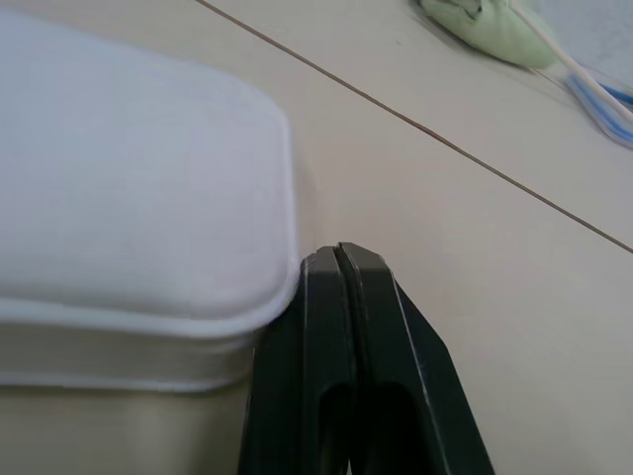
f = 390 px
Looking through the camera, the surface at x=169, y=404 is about seven centimetres away.
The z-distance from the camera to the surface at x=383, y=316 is six centimetres.
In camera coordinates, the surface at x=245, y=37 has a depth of eighteen centimetres.
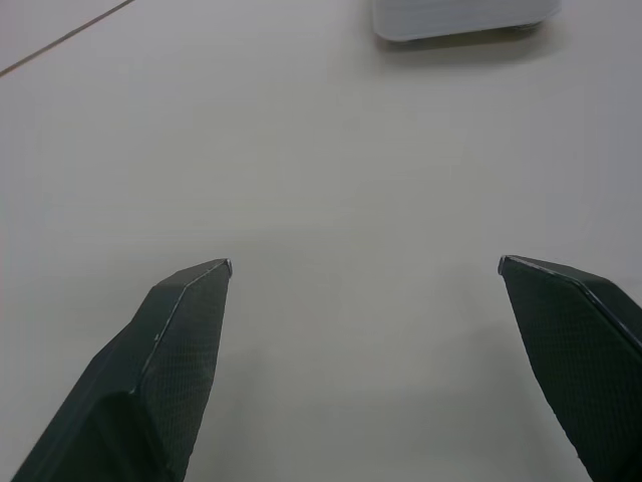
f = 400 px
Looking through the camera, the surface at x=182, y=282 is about eight centimetres away.
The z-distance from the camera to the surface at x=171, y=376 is six centimetres.
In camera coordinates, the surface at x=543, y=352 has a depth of eight centimetres.
